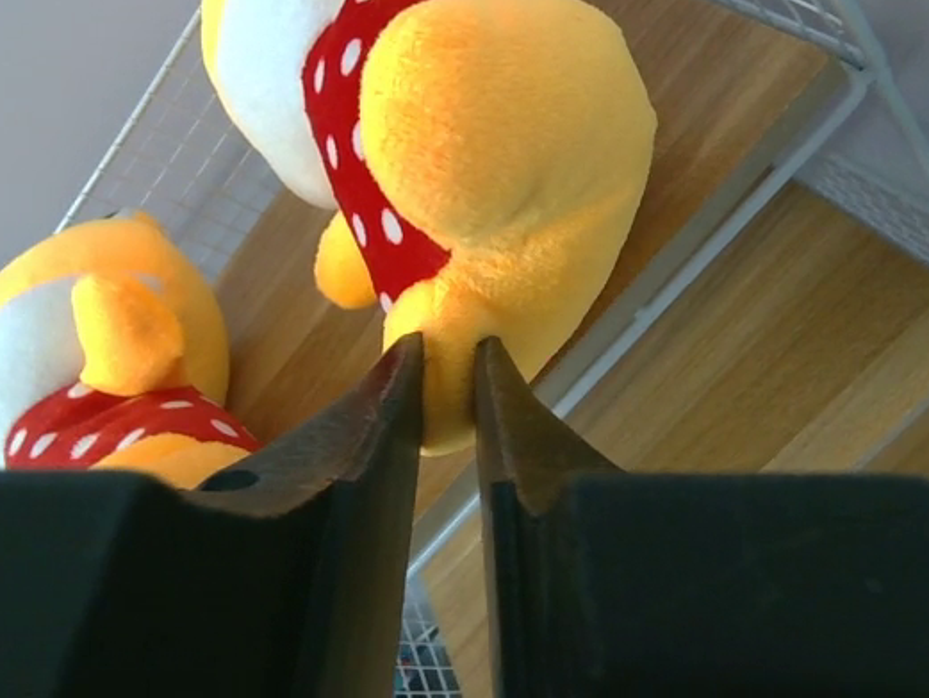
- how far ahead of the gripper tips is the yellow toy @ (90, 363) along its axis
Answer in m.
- ~0.026 meters
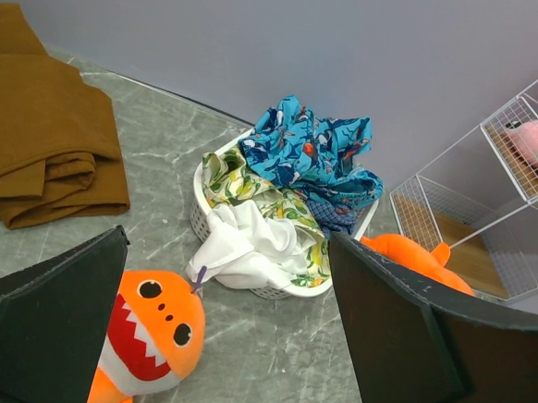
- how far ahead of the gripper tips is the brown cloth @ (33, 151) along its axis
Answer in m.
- ~0.209 meters
